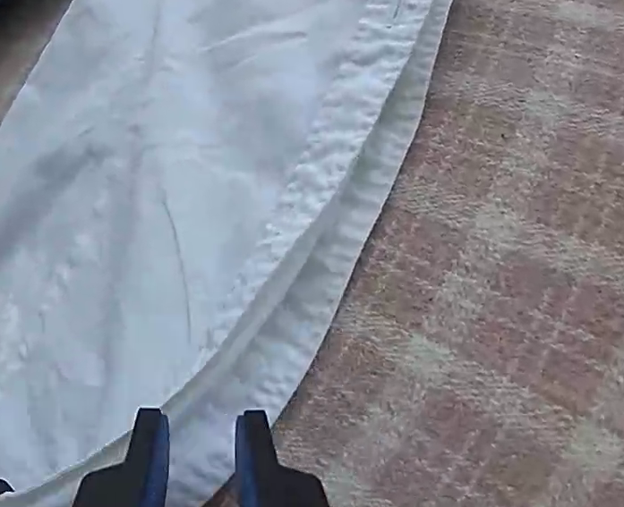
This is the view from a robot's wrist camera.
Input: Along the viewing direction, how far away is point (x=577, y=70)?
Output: 15.4 centimetres
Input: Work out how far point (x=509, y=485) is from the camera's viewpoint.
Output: 12.0 centimetres
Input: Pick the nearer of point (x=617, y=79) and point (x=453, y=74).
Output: Point (x=617, y=79)
